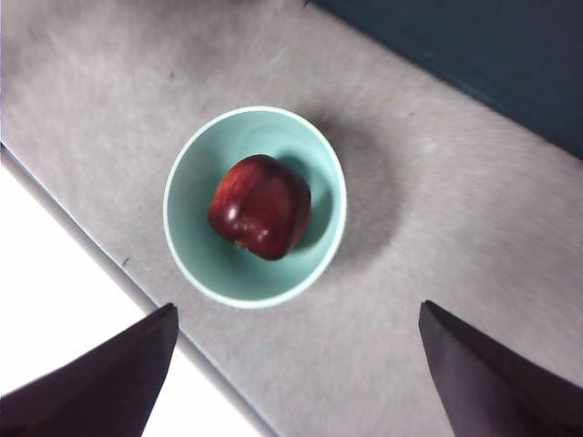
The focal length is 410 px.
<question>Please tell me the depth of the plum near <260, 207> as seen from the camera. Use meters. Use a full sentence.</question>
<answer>In this image, the depth of the plum near <260, 207> is roughly 0.249 meters.</answer>
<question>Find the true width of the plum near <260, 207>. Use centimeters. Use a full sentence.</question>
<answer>The plum near <260, 207> is roughly 6.2 centimeters across.</answer>
